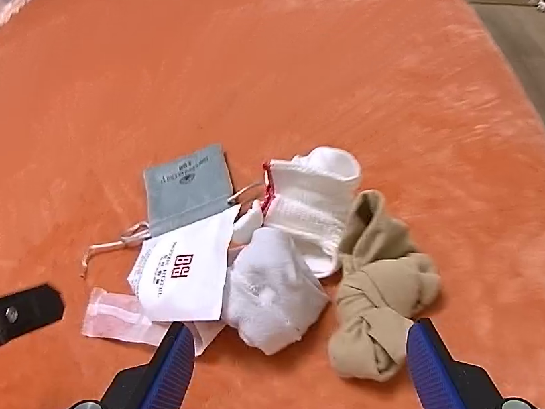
Look at the tan stocking: is the crumpled white wad to its left or its right in the photo?
Options: right | left
left
Is the crumpled white wad less wide than 0.02 m?
Options: Yes | No
No
